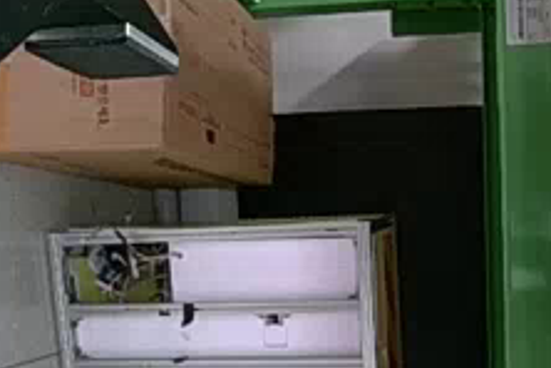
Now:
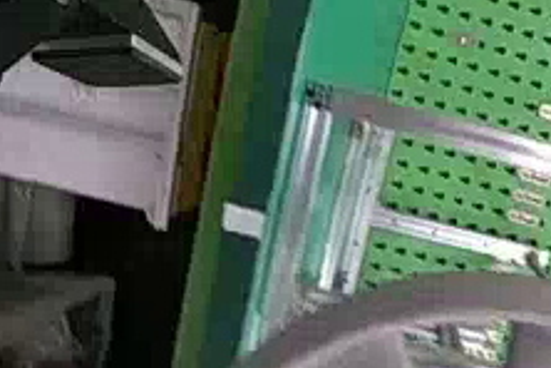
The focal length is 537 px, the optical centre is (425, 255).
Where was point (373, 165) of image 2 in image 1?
hidden
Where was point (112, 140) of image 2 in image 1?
out of view
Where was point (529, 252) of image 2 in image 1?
out of view
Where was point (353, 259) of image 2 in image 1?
out of view
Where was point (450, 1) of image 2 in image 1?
out of view
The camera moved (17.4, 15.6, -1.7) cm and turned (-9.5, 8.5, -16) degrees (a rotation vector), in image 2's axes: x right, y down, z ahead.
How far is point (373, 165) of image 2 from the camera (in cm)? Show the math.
Same point in image 1: hidden, so can't triangulate
Depth by eye ~ 120.9 cm
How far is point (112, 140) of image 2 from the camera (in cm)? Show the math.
Same point in image 1: out of view, so can't triangulate
Depth by eye ~ 87.1 cm
